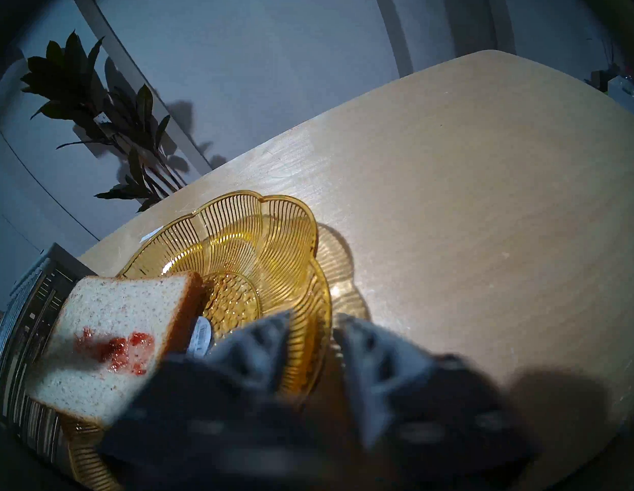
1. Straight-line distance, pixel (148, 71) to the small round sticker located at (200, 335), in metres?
Around 1.751 metres.
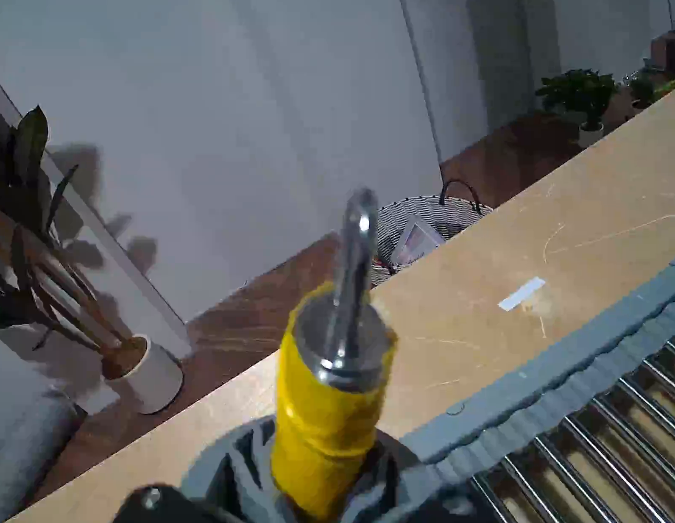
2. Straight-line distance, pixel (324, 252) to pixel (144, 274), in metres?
Around 0.758 metres.
